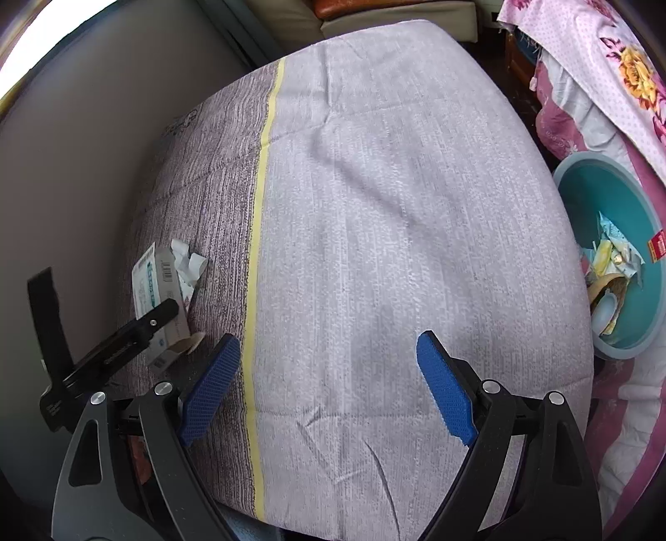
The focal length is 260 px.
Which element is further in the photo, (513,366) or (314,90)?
(314,90)

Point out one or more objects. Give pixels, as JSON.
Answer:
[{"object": "teal basin", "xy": [583, 175]}]

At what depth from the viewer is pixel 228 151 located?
0.897ft

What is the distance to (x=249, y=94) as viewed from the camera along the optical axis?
0.998 ft

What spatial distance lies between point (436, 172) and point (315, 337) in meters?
0.149

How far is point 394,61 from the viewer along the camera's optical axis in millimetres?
221

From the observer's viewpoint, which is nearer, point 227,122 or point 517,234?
point 517,234

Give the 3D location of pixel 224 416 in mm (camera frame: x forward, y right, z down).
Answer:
(184, -92, 130)

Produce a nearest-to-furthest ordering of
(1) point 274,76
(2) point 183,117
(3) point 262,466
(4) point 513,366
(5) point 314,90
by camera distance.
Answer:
1. (4) point 513,366
2. (3) point 262,466
3. (5) point 314,90
4. (1) point 274,76
5. (2) point 183,117

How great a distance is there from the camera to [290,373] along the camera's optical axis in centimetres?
17.2

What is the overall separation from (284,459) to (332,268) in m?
0.154

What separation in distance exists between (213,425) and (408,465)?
0.560 feet

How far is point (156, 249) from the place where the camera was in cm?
23.7

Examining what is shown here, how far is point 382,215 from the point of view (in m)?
0.177

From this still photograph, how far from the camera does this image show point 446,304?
5.76 inches

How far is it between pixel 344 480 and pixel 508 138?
0.291m

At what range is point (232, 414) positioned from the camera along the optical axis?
0.595 ft

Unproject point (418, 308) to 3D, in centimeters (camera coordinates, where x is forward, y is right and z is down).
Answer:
(15.2, 5.6, 2.5)
